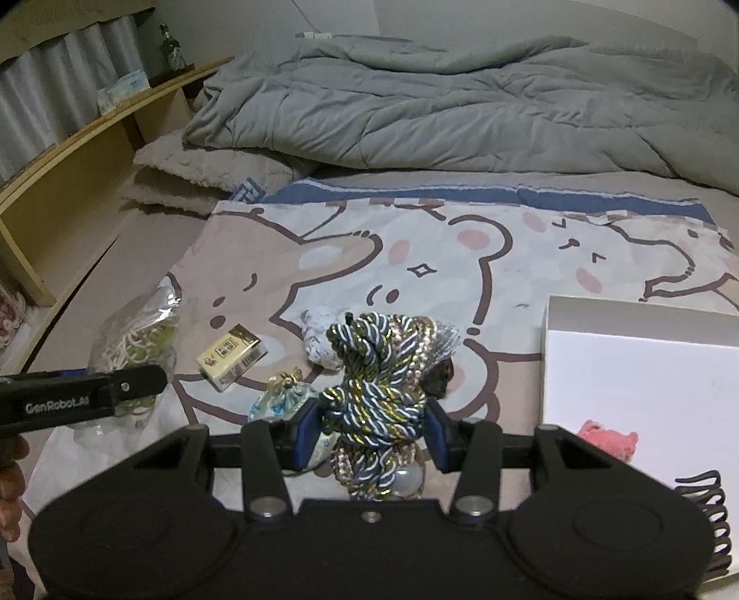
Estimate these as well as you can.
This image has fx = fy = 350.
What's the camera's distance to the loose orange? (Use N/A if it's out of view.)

N/A

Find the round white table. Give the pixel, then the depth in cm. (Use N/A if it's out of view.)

N/A

